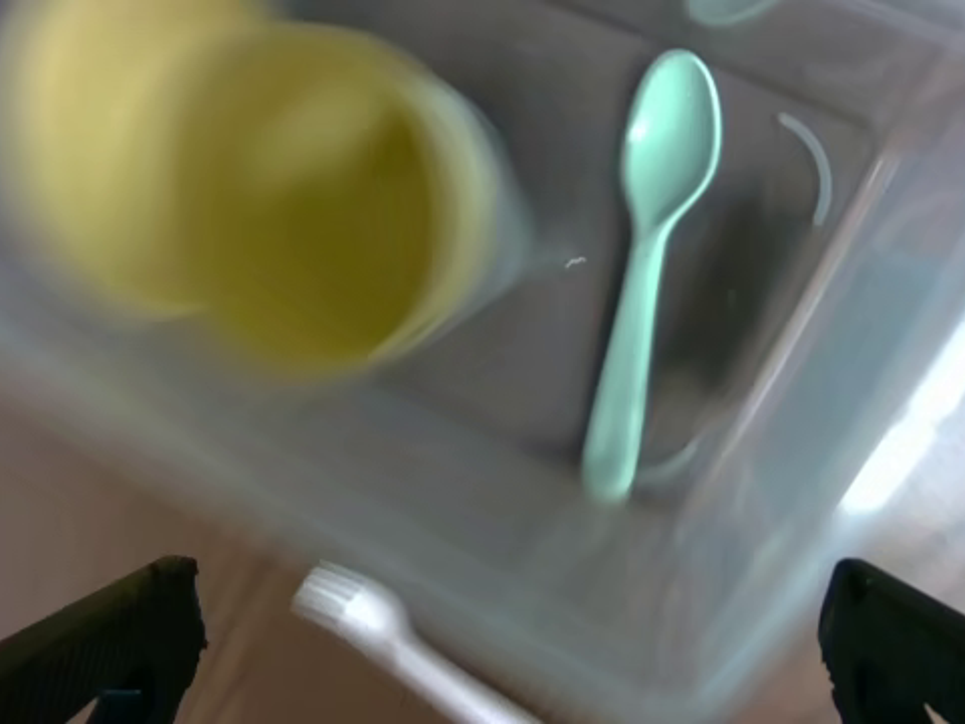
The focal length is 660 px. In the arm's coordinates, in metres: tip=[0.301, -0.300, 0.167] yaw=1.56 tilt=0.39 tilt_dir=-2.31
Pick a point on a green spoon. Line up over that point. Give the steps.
Green spoon: at (678, 123)
Where the gripper would land: (623, 370)
Gap right in the image ≈ 0.015 m
Gap up in the image ≈ 0.088 m
Image right, in the arm's axes = (cos(yaw), sin(yaw)) = (cos(1.56), sin(1.56)) = (0.011, 1.000)
Image up, in the arm's axes = (-sin(yaw), cos(yaw)) = (-1.000, 0.011)
Move = gap right · image right + gap up · image up = 0.015 · (0.011, 1.000) + 0.088 · (-1.000, 0.011) = (-0.088, 0.016) m
Goal = tip + move = (0.301, -0.300) + (-0.088, 0.016) = (0.213, -0.284) m
Distance to move = √((-0.088)² + 0.016²) = 0.089 m
Lined up before the move (within 0.02 m)? 0.089 ≥ 0.02, so no
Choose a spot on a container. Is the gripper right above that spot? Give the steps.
Container: at (628, 606)
Where the gripper would land: (623, 370)
Gap right in the image ≈ 0.006 m
Gap up in the image ≈ -0.105 m
Image right, in the arm's axes = (cos(yaw), sin(yaw)) = (cos(1.56), sin(1.56)) = (0.011, 1.000)
Image up, in the arm's axes = (-sin(yaw), cos(yaw)) = (-1.000, 0.011)
Move = gap right · image right + gap up · image up = 0.006 · (0.011, 1.000) + (-0.105) · (-1.000, 0.011) = (0.105, 0.005) m
Goal = tip + move = (0.301, -0.300) + (0.105, 0.005) = (0.406, -0.295) m
Distance to move = √(0.105² + 0.005²) = 0.105 m
Lined up (within 0.02 m)? 0.105 ≥ 0.02, so no
